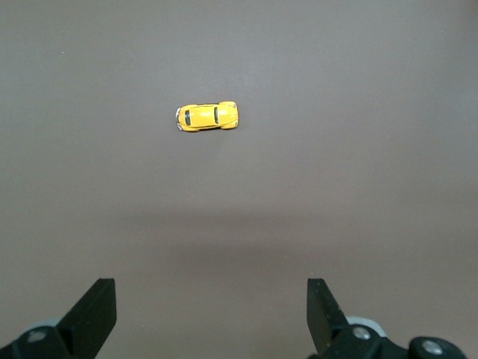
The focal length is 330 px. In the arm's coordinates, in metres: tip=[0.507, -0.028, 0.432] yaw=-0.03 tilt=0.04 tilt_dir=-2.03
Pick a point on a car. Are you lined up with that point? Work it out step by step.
Car: at (193, 117)
Going straight down, the gripper lands at: (231, 164)
Offset right in the picture ~ -0.066 m
Offset up in the picture ~ 0.087 m
Picture right, in the arm's axes = (cos(yaw), sin(yaw)) = (cos(-0.03), sin(-0.03)) = (1.000, -0.030)
Picture up, in the arm's axes = (-sin(yaw), cos(yaw)) = (0.030, 1.000)
Move = offset right * picture right + offset up * picture up = -0.066 * (1.000, -0.030) + 0.087 * (0.030, 1.000) = (-0.063, 0.089) m
New position = tip + move = (0.507, -0.028) + (-0.063, 0.089) = (0.444, 0.061) m
Length of the move = sqrt((-0.063)**2 + 0.089**2) = 0.109 m
Lined up (within 0.02 m)? 0.109 >= 0.02, so no
